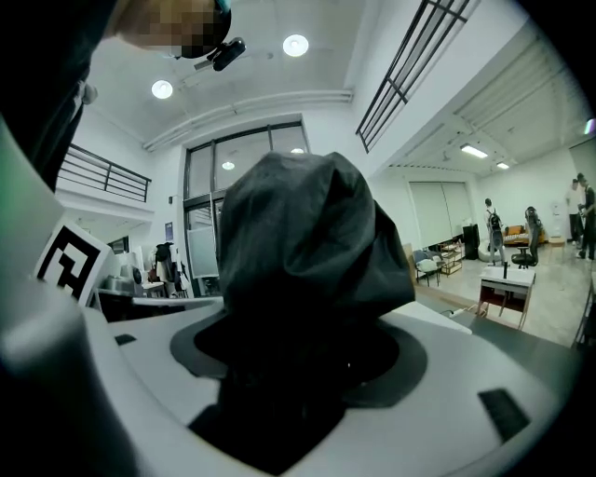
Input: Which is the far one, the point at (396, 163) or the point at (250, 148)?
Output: The point at (250, 148) is more distant.
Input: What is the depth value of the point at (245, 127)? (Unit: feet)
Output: Its depth is about 10.2 ft.
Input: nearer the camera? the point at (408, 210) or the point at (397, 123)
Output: The point at (397, 123) sits closer.
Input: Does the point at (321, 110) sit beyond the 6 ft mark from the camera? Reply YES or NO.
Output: YES
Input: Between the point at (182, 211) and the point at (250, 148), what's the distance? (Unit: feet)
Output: It's about 8.1 ft.
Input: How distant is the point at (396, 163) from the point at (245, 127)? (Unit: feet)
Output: Around 12.9 ft.
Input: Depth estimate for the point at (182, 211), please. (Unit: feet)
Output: Its depth is about 10.2 ft.
